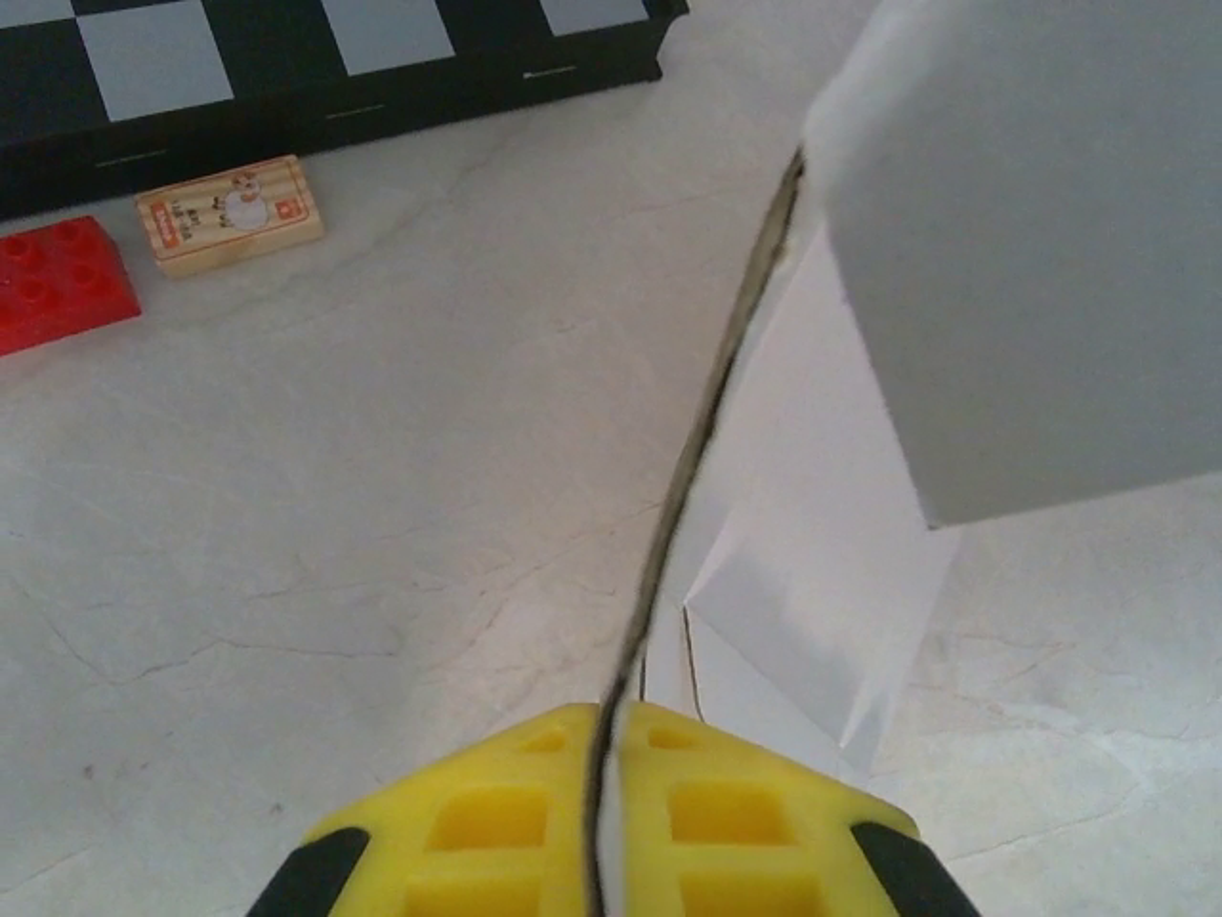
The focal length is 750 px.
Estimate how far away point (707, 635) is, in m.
0.294
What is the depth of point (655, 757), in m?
0.075
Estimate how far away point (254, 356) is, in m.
0.280
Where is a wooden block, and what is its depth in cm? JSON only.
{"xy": [235, 214], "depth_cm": 27.4}
